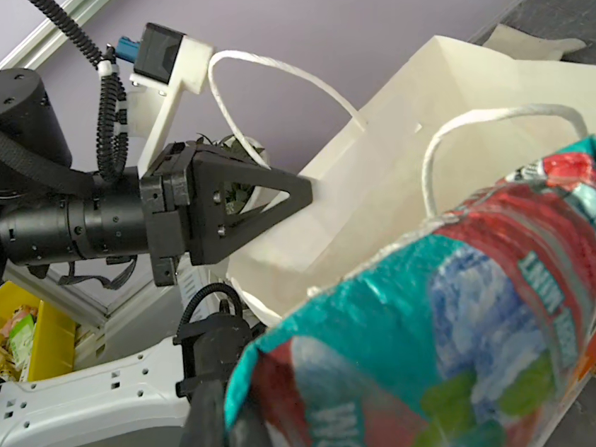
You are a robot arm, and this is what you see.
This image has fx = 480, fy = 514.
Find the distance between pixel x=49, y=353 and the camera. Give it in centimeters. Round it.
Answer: ~75 centimeters.
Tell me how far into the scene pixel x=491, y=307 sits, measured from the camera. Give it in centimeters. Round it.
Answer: ~11 centimeters.
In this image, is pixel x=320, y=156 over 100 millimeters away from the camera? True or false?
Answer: True.
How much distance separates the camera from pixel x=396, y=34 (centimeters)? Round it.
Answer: ~69 centimeters.
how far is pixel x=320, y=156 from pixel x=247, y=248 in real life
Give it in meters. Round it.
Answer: ~0.08 meters.
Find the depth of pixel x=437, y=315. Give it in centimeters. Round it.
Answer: ~10 centimeters.
